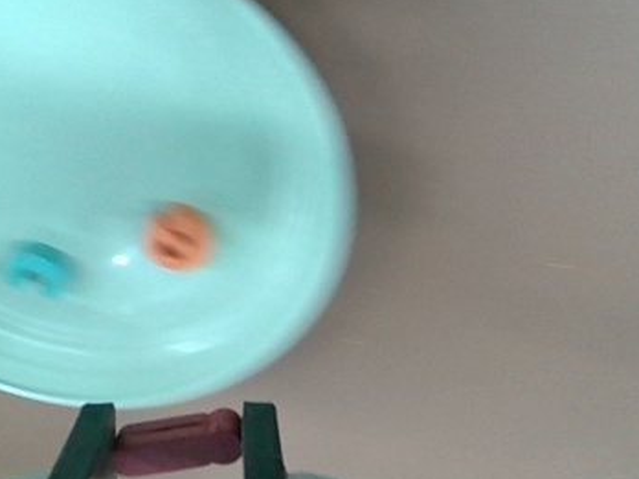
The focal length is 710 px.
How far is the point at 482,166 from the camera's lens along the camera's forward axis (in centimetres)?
26.3

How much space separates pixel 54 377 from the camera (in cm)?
29.1

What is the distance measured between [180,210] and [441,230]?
0.324ft

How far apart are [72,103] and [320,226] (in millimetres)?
97

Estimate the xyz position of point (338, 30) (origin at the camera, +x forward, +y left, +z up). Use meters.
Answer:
(0.231, -0.006, 0.069)

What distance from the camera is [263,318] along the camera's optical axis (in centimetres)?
27.6

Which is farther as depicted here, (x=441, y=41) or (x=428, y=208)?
(x=428, y=208)

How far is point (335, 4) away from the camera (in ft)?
0.741

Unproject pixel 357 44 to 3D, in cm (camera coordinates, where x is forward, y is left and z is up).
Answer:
(23.4, -1.2, 6.4)

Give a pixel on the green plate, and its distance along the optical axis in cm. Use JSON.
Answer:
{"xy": [61, 156], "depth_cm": 24.7}

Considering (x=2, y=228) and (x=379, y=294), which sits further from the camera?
(x=379, y=294)

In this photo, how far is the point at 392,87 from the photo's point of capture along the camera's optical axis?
0.244 m

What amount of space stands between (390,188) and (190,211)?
7.4cm

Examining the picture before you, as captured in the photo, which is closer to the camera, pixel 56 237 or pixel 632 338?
pixel 56 237

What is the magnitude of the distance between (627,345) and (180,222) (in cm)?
19.0

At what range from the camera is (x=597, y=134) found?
0.846ft

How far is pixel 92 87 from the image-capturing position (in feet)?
0.761

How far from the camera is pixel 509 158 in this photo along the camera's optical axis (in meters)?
0.262
